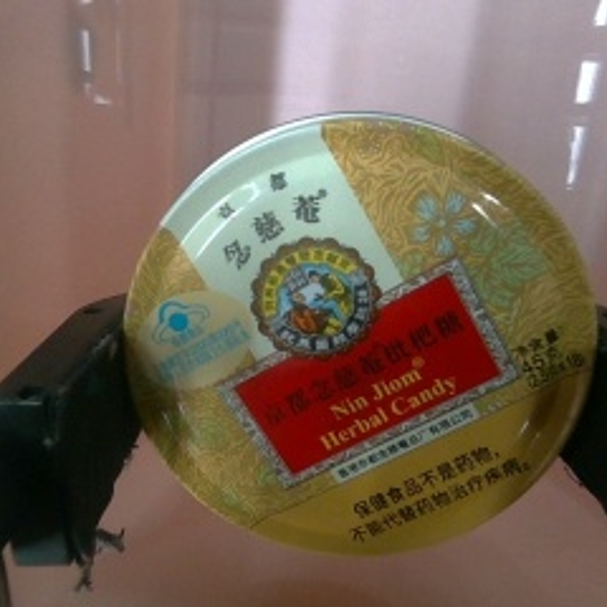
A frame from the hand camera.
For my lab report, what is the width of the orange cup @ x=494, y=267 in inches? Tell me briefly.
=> The camera can't see the orange cup from here.
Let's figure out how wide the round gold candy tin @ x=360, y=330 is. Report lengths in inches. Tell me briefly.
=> Width-wise, the round gold candy tin @ x=360, y=330 comes in at 2.6 inches.
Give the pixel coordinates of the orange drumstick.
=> I can't find the orange drumstick in this picture.
